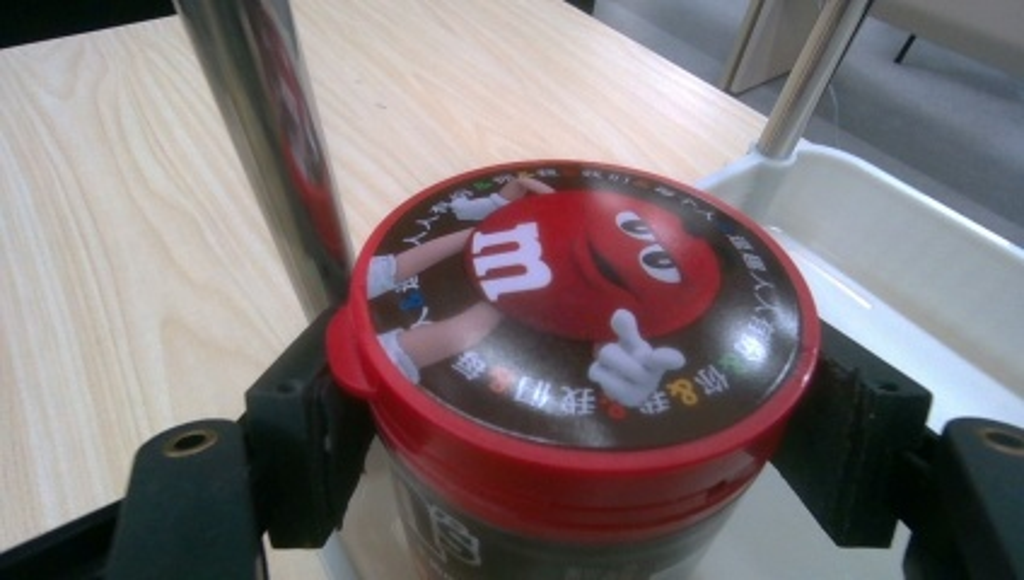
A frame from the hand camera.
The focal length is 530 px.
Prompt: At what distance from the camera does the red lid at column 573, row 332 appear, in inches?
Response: 2.7 in

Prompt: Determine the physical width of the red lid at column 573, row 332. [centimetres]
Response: 6.1 cm

